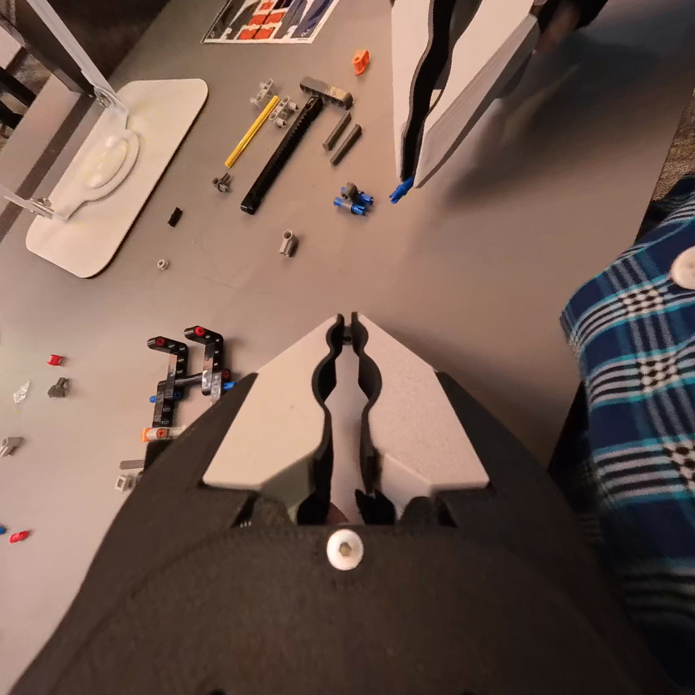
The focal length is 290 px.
Which is closer to where the photo was taken from, the point at <469, 416> or the point at <142, 196>? The point at <469, 416>
At what distance from the camera does the point at <290, 244> appear? 19.1 cm
12 cm — is the point at <675, 547> closer than that to the camera? Answer yes or no. Yes
How far is the point at <142, 196> from the point at <290, 244>? 18.4 cm
distance from the point at <469, 416> to the point at <675, 547>? 4.3 cm
How much more remote from the camera is the point at <156, 378> than the point at <267, 459>? 13.8 cm
Distance between the point at <156, 378> and the point at <267, 459> please 18.1 cm
depth of the point at <552, 189> 15.0 cm
